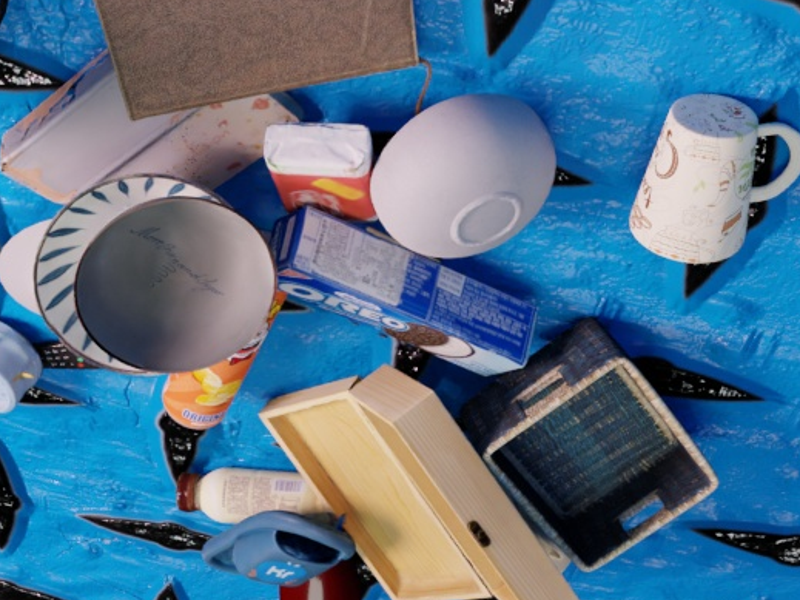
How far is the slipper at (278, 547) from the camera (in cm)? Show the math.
Edge pixels: (202, 554), (354, 547)
Physical size across the view ~ 14.9 cm
Apparent size = sqrt((354 - 202)**2 + (554 - 547)**2) = 152 px
Focal length ~ 1410 px
Depth = focal length * physical size / apparent size = 1410 * 14.9 / 152 = 138.2 cm
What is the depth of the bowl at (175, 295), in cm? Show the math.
Edge pixels: (74, 284), (277, 285)
Physical size across the view ~ 15.2 cm
Apparent size = sqrt((277 - 74)**2 + (285 - 284)**2) = 203 px
Depth = focal length * physical size / apparent size = 1410 * 15.2 / 203 = 105.6 cm
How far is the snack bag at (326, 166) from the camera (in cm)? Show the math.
Edge pixels: (262, 158), (373, 158)
Physical size across the view ~ 8.3 cm
Apparent size = 373 - 262 = 111 px
Depth = focal length * physical size / apparent size = 1410 * 8.3 / 111 = 105.4 cm
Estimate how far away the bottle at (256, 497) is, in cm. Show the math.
Edge pixels: (177, 500), (324, 500)
Physical size across the view ~ 14.7 cm
Apparent size = 324 - 177 = 147 px
Depth = focal length * physical size / apparent size = 1410 * 14.7 / 147 = 141.0 cm
